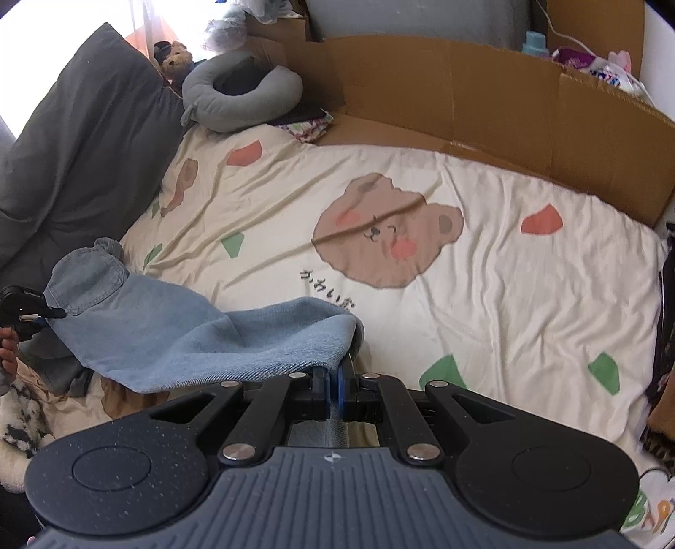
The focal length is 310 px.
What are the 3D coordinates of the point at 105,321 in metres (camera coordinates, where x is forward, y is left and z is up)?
(0.408, 0.367, -0.057)

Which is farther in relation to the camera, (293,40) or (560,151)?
(293,40)

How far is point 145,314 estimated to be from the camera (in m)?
0.42

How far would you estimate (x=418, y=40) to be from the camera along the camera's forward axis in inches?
16.84

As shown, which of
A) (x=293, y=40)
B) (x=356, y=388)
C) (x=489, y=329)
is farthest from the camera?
(x=293, y=40)

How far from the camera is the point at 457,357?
0.32 m

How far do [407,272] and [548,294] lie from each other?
0.19m

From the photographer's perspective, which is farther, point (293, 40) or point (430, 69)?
point (293, 40)

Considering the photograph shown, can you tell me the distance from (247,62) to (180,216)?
0.43m

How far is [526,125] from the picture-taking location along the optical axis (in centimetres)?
40.7

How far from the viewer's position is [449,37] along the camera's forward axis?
0.41 meters

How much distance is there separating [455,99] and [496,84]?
9.7 centimetres

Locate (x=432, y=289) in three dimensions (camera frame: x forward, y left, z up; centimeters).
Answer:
(37.9, -12.4, -0.4)

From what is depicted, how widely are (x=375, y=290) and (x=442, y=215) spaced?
0.519 ft

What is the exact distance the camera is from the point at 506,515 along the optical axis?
0.115 ft

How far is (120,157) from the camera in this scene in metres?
0.56

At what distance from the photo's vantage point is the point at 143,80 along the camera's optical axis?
21.08 inches

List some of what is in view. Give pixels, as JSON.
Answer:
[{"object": "jeans", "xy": [203, 338]}]
